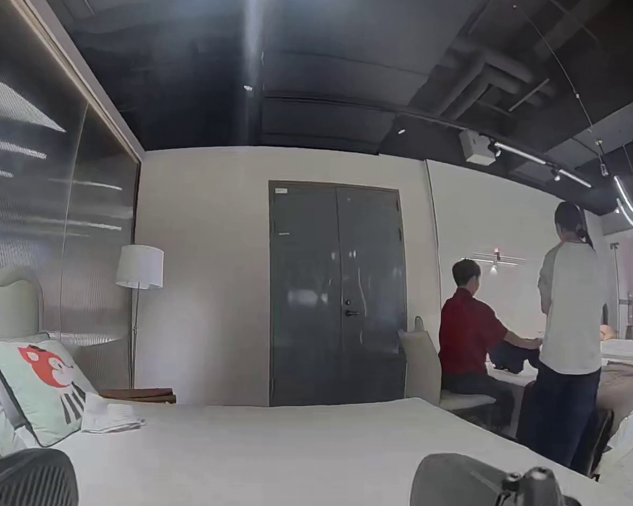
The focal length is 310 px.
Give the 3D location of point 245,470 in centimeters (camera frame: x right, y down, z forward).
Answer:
(-15.4, 53.4, 60.8)

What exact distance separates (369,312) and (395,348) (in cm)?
47.8

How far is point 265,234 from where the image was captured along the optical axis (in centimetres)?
296.5

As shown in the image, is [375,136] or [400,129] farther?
[375,136]

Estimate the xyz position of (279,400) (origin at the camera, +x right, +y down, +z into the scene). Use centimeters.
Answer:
(-31.3, 138.8, 264.3)

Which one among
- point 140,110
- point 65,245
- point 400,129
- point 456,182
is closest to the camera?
point 65,245

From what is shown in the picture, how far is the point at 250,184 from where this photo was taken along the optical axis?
3.048 m

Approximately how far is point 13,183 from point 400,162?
11.681ft

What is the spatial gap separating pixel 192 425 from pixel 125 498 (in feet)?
1.680

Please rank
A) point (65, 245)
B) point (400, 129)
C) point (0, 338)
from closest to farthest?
point (0, 338)
point (65, 245)
point (400, 129)

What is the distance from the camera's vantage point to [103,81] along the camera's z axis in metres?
2.579

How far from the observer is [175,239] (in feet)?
9.027

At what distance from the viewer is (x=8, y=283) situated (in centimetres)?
85.5

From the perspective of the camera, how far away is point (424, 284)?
3226 mm

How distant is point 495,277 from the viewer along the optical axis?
3.447 metres

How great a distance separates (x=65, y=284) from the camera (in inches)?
56.60

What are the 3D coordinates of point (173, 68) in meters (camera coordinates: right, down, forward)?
(-1.378, -2.078, 2.726)

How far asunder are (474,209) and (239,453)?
3.803 m

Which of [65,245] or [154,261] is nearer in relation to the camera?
[65,245]

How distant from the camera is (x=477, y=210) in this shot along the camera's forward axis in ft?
11.815

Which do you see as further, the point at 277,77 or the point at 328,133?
the point at 328,133

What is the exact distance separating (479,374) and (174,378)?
8.217 feet

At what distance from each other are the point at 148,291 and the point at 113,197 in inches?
37.59
